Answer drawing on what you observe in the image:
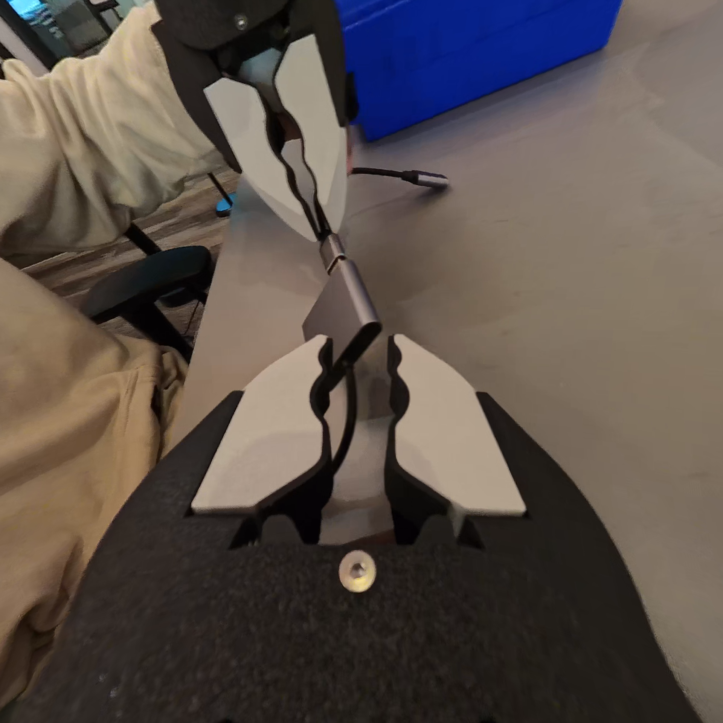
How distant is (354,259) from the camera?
273 mm

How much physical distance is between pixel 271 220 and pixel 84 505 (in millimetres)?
351

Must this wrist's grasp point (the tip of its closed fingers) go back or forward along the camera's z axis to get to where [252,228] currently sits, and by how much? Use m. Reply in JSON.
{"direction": "forward", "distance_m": 0.211}

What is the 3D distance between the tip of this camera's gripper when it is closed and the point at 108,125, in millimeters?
357

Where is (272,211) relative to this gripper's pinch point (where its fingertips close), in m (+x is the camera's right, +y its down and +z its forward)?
(-0.106, -0.169, 0.218)

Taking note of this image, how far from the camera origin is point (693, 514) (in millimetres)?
126

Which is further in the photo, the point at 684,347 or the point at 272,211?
the point at 272,211

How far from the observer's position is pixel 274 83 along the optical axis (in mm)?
160

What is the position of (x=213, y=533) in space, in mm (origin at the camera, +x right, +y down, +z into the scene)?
(-28, 33, 58)

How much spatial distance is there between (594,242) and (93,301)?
62.5cm

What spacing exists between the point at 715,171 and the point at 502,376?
21.1 cm

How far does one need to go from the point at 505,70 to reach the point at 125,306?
22.16 inches

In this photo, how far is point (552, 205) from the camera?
0.768 ft

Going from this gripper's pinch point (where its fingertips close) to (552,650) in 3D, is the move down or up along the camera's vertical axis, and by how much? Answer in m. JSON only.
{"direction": "down", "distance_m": 0.049}

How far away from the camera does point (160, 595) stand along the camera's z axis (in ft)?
0.152

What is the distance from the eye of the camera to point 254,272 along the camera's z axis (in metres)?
0.307

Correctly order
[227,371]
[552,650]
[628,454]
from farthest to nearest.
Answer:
[227,371]
[628,454]
[552,650]

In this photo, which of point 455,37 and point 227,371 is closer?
point 227,371

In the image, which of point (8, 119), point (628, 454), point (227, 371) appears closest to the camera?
point (628, 454)

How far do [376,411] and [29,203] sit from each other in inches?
16.48

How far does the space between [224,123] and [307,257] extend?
13.3cm

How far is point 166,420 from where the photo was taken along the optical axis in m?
0.373

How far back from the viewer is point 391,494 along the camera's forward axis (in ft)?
0.249

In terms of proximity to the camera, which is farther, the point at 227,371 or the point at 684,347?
the point at 227,371

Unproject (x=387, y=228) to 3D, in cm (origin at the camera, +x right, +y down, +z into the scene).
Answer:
(2.4, -12.4, 28.1)

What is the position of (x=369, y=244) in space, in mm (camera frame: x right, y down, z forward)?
(7, -106, 276)

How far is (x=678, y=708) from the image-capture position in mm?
40
